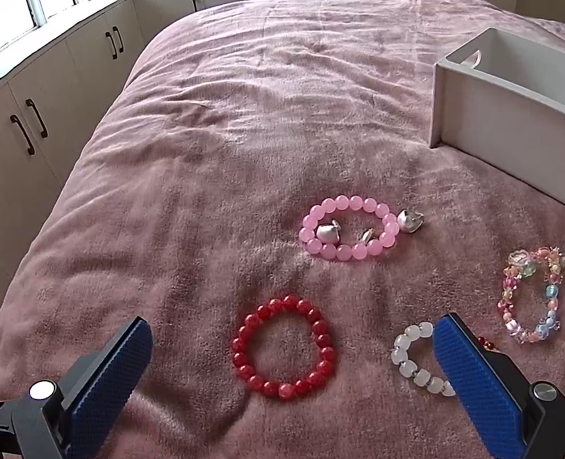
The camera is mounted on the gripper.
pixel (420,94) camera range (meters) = 0.390
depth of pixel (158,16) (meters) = 1.425
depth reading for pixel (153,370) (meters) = 0.202
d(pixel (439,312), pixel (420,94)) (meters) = 0.290
